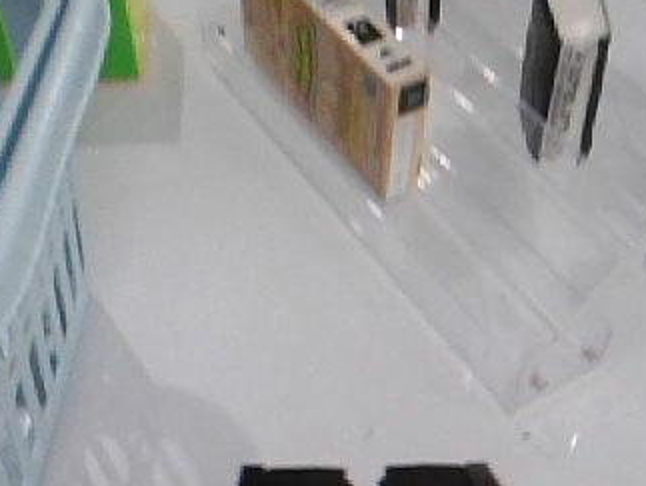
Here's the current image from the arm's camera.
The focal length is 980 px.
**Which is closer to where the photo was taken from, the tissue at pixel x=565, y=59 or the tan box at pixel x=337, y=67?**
the tissue

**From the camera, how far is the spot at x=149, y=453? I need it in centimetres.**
43.6 centimetres

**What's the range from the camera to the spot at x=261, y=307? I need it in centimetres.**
48.8 centimetres

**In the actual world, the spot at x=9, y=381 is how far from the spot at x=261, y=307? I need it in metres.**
0.161 metres

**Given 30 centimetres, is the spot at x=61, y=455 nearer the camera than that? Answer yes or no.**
no

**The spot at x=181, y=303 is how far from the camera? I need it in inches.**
19.3 inches

